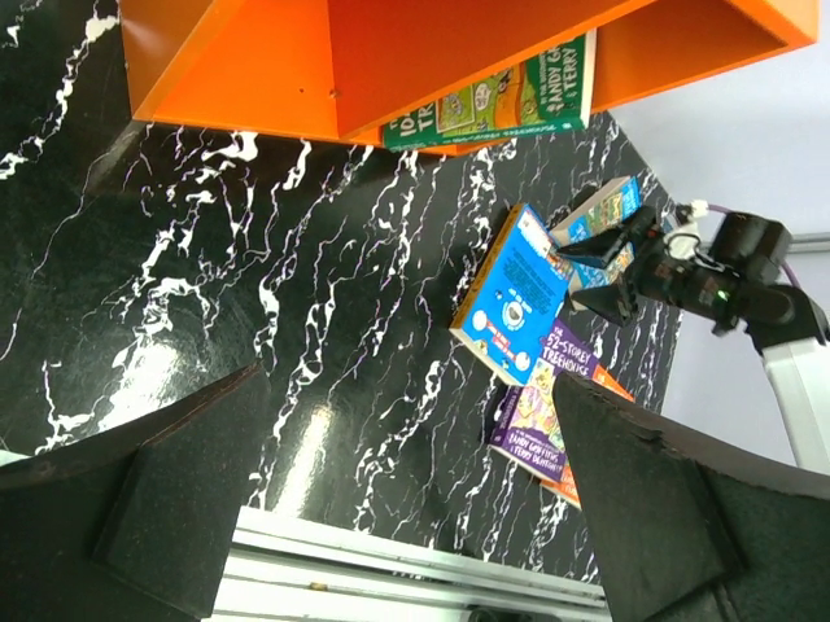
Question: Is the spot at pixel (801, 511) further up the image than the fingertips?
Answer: No.

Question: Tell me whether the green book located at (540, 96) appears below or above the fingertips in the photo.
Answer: Above.

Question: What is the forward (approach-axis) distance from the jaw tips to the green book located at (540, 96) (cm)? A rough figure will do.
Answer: Roughly 33cm.

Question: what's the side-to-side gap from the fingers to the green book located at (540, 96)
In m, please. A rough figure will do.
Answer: 0.10m right.

